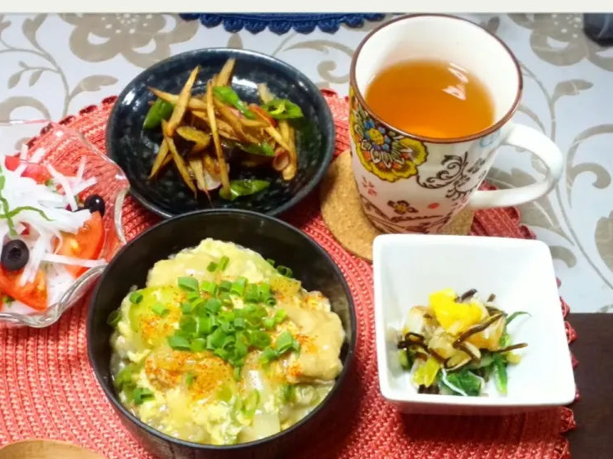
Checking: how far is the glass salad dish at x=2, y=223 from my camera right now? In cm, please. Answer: About 48.7 centimeters
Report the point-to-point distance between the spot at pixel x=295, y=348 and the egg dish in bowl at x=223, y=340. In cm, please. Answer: About 3.4 centimeters
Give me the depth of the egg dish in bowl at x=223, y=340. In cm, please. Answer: About 44.8 centimeters
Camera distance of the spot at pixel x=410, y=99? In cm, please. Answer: About 48.9 centimeters
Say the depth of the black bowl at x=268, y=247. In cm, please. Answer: About 49.5 centimeters
